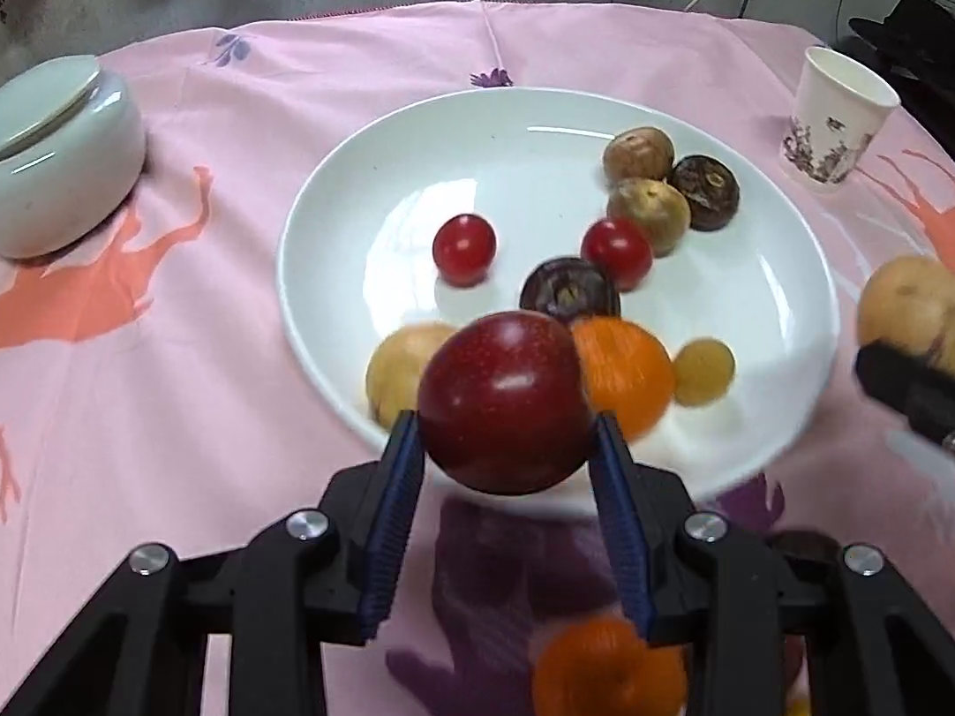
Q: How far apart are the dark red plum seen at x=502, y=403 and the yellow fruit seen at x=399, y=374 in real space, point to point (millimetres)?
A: 75
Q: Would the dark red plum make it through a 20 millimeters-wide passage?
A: no
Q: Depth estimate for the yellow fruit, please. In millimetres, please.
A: 170
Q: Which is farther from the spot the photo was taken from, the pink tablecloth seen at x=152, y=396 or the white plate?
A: white plate
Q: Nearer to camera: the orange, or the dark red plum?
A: dark red plum
